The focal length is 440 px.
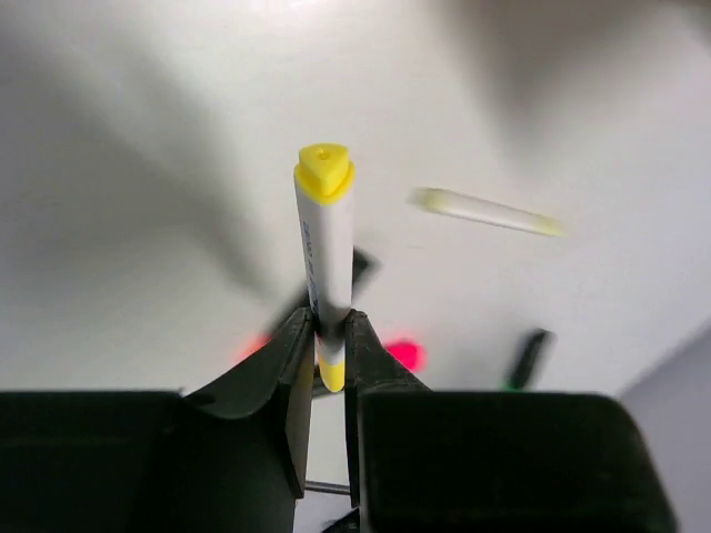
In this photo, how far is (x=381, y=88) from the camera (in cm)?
19.5

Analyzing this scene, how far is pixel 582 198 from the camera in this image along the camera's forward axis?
1.046 feet

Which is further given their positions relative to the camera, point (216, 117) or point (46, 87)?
point (216, 117)

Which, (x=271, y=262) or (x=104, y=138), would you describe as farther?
(x=271, y=262)

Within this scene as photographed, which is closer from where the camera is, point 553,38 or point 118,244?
point 118,244

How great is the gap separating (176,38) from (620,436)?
0.556ft

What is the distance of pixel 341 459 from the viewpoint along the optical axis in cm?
41.3

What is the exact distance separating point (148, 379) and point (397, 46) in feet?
0.70

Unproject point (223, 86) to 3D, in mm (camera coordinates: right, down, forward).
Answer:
(-47, -71, 166)

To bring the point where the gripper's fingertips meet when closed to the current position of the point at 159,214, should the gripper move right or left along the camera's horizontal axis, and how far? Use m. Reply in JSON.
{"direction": "left", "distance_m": 0.075}

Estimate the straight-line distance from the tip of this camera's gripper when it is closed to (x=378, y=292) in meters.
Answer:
0.14

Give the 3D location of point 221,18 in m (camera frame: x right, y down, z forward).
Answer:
(-0.044, -0.089, 0.151)

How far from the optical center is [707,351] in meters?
0.68

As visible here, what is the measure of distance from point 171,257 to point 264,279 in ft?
0.17

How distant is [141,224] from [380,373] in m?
0.14

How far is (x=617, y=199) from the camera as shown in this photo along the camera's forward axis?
342mm

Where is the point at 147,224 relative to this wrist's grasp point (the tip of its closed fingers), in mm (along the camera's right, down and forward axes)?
(-80, -36, 37)

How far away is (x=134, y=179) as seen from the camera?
172 millimetres

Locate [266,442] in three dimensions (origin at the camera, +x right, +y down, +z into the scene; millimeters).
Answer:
(-12, 25, 63)

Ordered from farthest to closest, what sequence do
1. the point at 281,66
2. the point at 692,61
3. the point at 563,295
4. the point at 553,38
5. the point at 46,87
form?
the point at 563,295 → the point at 692,61 → the point at 553,38 → the point at 281,66 → the point at 46,87

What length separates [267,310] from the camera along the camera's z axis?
0.25m

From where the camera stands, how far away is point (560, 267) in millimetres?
368

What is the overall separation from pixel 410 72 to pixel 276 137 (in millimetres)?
68

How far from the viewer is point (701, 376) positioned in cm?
67.3

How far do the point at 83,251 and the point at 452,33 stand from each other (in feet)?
0.61

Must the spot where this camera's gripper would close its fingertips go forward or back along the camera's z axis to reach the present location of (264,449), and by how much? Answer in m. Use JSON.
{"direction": "back", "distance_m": 0.087}

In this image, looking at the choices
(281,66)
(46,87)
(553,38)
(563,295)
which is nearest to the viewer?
(46,87)
